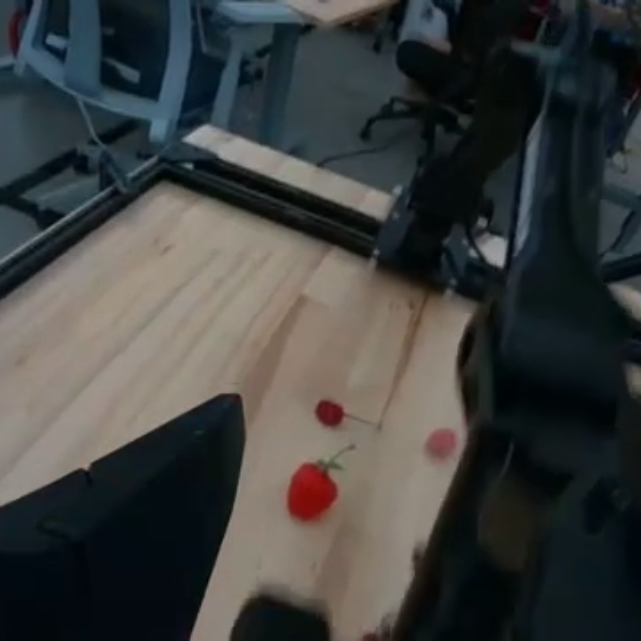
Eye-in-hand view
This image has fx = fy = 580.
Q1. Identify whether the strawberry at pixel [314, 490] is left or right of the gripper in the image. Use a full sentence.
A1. With respect to the fingers, the strawberry at pixel [314, 490] is located on the left.

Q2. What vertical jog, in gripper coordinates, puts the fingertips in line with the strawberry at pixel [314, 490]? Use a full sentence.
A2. The up/down move of the end effector in its own frame that lines it up with the strawberry at pixel [314, 490] is 9.2 in down.

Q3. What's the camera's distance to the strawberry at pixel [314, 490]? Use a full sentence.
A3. The strawberry at pixel [314, 490] sits 18.6 in from the camera.

